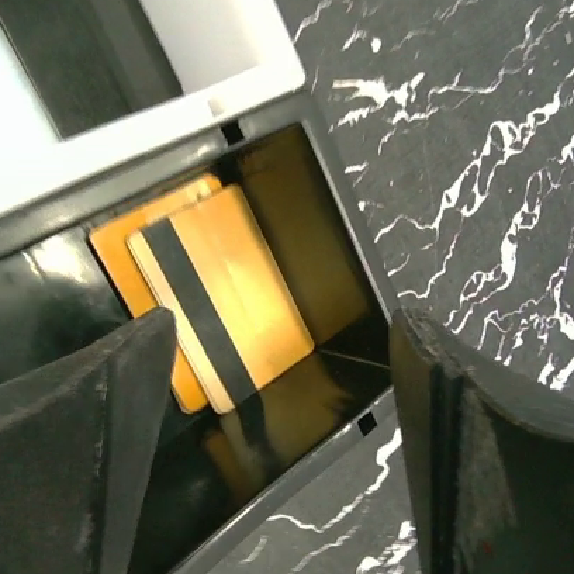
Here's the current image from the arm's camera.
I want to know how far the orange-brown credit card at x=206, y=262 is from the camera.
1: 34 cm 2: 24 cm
2
